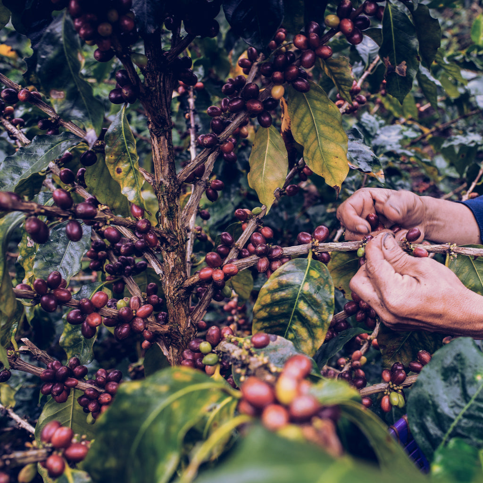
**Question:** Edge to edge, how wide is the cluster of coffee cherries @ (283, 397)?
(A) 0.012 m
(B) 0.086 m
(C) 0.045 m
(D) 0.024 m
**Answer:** (C)

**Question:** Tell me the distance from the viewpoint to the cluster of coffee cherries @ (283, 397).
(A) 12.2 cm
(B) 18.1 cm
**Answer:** (B)

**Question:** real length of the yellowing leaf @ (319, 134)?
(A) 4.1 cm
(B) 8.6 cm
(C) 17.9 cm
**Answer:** (B)

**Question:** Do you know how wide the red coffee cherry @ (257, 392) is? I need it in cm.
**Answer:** 1.2 cm

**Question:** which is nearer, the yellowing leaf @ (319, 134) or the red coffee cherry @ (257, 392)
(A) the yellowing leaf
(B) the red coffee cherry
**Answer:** (B)

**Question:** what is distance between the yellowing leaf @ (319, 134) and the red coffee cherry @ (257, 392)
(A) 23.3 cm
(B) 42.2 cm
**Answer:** (A)

